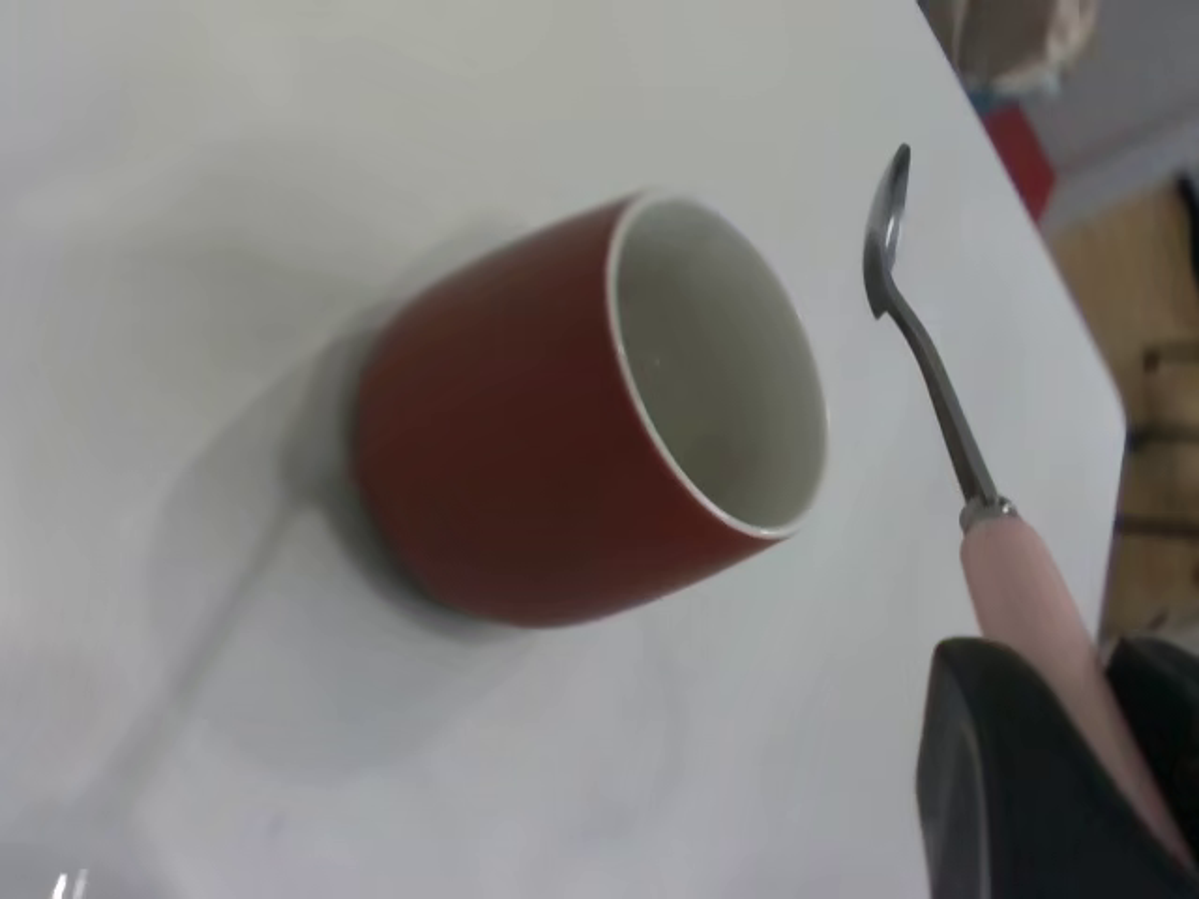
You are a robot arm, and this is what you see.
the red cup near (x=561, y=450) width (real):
11.4 cm
